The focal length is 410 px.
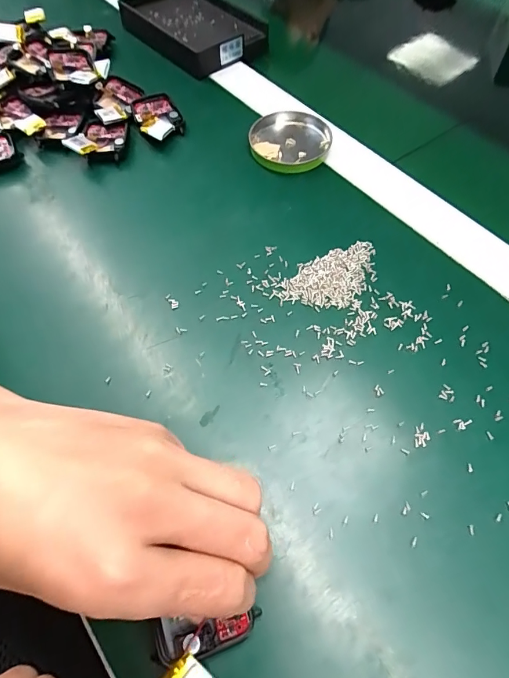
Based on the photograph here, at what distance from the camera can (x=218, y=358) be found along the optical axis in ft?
0.823

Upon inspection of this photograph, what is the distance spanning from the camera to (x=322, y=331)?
25.7 centimetres

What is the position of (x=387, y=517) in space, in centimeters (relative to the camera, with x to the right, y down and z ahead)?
(6.7, 8.9, 20.7)

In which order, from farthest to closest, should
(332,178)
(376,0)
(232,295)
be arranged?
(376,0), (332,178), (232,295)

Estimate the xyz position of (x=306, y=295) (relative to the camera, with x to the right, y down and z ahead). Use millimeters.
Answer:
(34, -28, 269)

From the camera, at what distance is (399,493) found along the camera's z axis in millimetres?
212

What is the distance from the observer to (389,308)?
26.5cm

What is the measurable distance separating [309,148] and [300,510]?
10.93 inches

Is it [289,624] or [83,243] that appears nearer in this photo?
[289,624]

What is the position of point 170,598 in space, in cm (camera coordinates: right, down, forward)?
(-2.6, 8.0, 12.8)

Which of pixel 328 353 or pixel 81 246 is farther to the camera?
pixel 81 246

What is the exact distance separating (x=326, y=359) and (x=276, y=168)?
169mm

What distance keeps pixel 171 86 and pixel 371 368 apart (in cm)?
30.9

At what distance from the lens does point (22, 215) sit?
0.329m

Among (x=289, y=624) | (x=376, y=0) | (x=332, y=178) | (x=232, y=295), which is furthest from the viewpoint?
(x=376, y=0)

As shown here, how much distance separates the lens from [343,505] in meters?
0.210

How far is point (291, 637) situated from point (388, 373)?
0.142 metres

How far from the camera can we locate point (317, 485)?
0.214 metres

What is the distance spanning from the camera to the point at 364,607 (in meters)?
0.189

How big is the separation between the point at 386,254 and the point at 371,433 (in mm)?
130

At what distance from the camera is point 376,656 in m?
0.181

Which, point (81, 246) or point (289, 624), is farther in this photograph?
point (81, 246)

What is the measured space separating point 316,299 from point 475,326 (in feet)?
0.327
